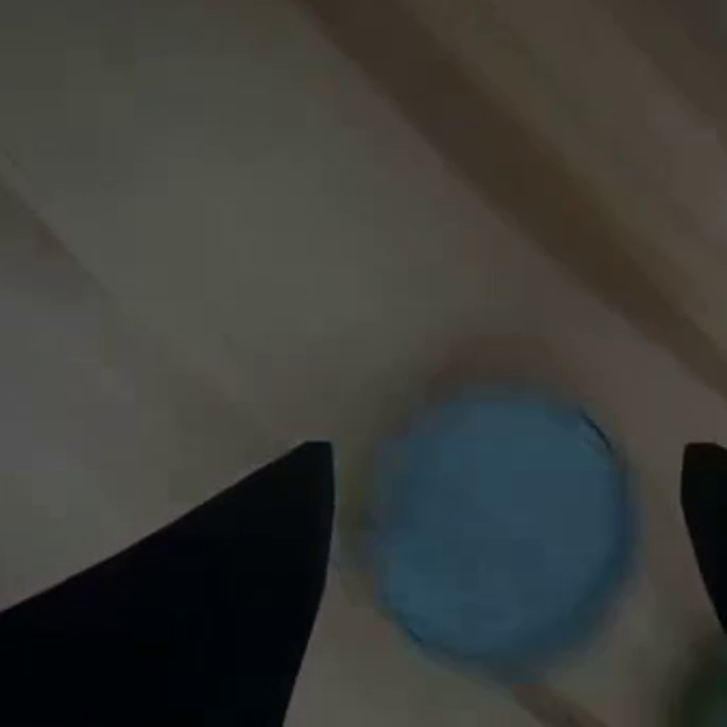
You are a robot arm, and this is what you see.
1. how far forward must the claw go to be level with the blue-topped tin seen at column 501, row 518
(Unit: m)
0.102 metres.
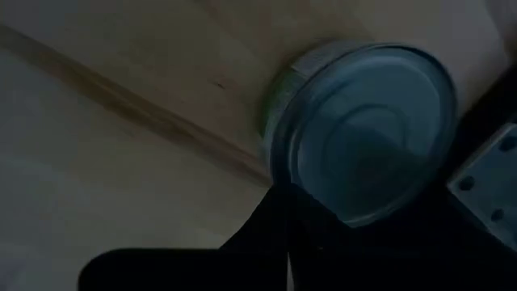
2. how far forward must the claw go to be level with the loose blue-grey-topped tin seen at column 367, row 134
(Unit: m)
0.007 metres.
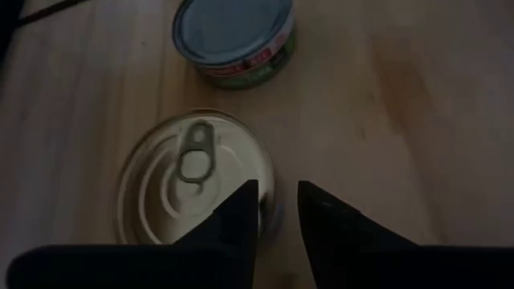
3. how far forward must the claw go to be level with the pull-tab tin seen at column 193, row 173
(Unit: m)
0.021 metres.
